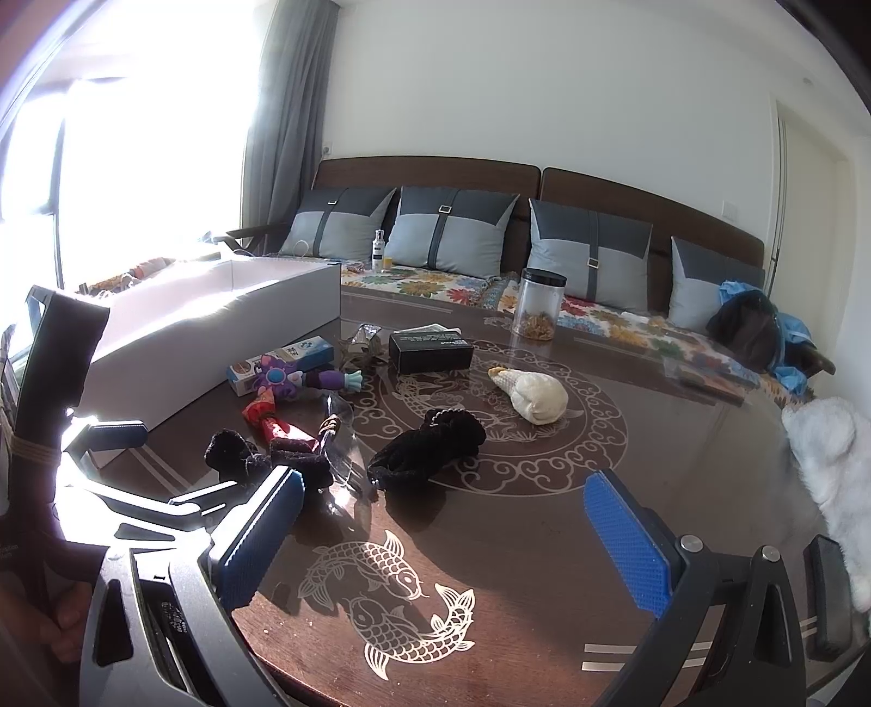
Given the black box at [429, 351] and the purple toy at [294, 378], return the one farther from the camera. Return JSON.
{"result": "black box"}

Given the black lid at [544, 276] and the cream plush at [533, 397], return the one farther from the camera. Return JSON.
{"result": "black lid"}

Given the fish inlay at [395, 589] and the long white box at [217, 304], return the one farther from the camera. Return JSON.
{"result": "long white box"}

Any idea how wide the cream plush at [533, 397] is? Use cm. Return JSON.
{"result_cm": 5.1}

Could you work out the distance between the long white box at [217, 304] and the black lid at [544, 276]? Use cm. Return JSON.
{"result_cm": 51.0}

